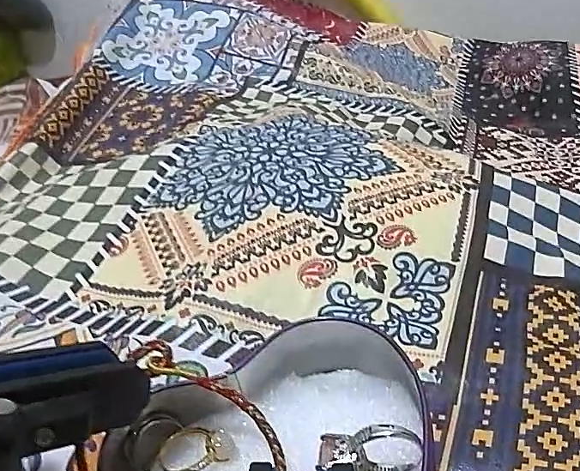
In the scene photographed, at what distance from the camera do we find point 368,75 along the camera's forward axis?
535mm

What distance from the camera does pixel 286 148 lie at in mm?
301

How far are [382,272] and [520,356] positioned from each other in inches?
2.76

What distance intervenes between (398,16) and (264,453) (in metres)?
1.30

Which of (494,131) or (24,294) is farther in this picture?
(494,131)

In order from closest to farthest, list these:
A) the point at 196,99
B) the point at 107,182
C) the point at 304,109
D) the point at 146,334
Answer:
the point at 146,334 < the point at 107,182 < the point at 304,109 < the point at 196,99

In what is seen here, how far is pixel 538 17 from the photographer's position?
1126 mm

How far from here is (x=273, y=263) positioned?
0.763ft

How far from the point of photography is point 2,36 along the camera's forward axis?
4.809ft

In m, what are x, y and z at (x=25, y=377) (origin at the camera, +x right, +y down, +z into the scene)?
(-0.068, 0.033, 0.120)

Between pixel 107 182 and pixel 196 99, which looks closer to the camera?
pixel 107 182

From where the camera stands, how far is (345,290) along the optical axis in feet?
0.74

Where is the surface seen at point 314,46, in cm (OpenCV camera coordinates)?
(2.7, -21.4, 57.0)

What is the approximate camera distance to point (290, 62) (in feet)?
1.75

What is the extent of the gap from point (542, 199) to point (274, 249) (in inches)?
5.87

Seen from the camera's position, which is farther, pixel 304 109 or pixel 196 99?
pixel 196 99

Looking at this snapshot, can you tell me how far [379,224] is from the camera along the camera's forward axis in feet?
0.80

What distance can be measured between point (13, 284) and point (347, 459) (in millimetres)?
193

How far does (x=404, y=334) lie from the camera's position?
203mm

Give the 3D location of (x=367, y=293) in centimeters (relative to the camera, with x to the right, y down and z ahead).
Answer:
(3.3, 2.4, 22.3)

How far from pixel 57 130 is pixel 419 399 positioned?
16.73 inches

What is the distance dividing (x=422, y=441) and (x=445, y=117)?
433 mm

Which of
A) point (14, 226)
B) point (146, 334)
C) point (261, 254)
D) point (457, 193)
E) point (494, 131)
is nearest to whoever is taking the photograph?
point (146, 334)
